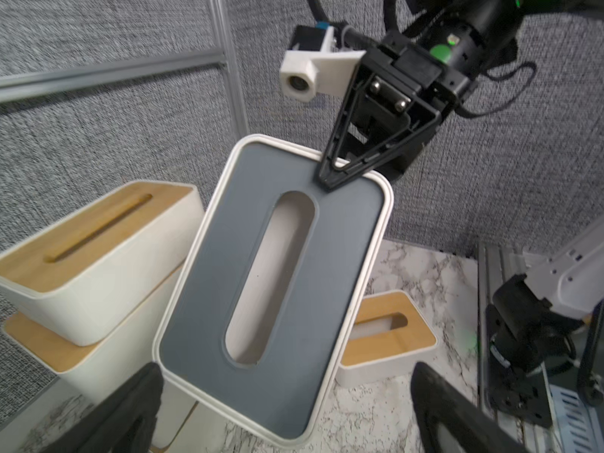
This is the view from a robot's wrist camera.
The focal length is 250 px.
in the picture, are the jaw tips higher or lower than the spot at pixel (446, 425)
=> Higher
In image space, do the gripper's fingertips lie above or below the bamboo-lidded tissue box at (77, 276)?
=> Below
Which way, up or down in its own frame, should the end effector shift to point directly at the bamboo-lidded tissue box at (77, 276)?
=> Down
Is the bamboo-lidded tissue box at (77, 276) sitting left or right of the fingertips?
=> Left
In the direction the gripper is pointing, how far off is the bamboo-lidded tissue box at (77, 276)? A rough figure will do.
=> Around 10 cm
